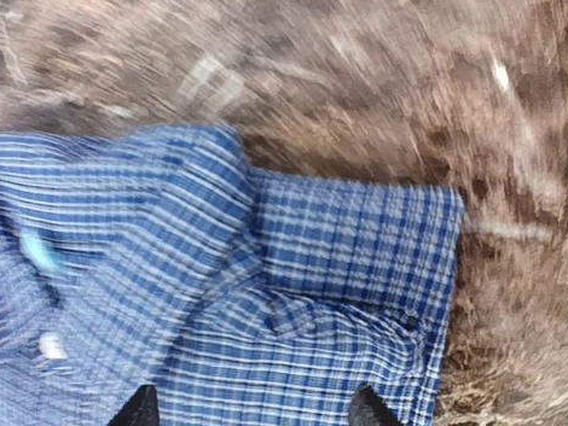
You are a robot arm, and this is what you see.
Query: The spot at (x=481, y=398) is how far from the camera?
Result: It's about 141 mm away.
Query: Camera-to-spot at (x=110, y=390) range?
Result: Roughly 136 mm.
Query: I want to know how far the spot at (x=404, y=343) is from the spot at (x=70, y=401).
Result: 137 mm or so.
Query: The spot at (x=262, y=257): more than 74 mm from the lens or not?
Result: Yes.
